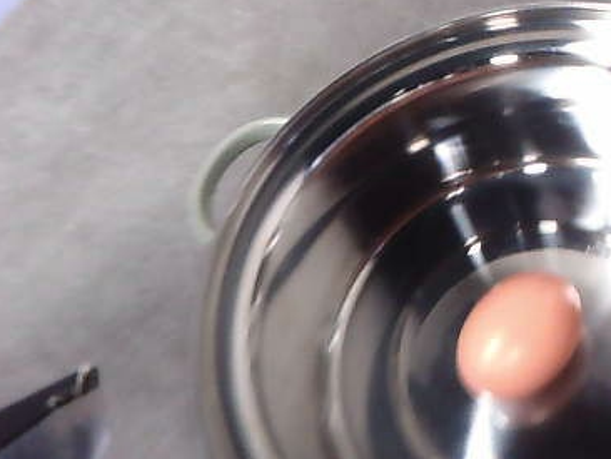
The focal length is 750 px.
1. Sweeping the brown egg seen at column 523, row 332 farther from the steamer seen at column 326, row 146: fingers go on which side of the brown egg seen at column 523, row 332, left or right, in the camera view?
Left.
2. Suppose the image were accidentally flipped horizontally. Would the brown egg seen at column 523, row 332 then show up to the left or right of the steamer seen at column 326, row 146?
Left.
